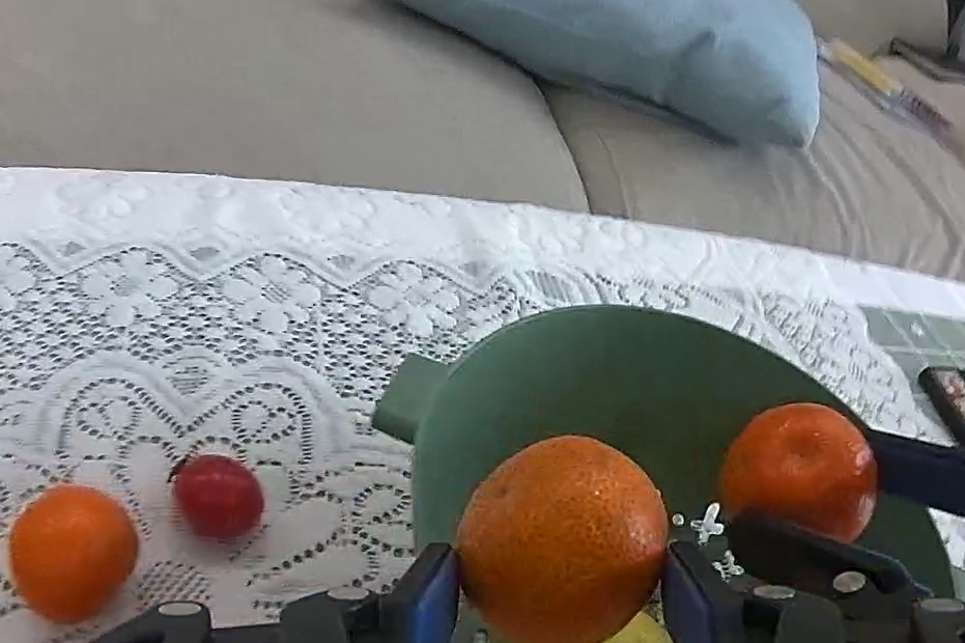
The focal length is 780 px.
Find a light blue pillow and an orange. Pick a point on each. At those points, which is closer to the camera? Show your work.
Light blue pillow: pixel (577, 0), depth: about 63.0 cm
Orange: pixel (561, 538), depth: about 13.1 cm
Compare the depths: 13.1 < 63.0
Closer: orange
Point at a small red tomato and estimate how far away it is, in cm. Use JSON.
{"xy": [221, 501], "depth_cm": 25.4}
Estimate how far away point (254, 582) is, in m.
0.26
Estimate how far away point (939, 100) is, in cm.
114.3
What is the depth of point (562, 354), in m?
0.29
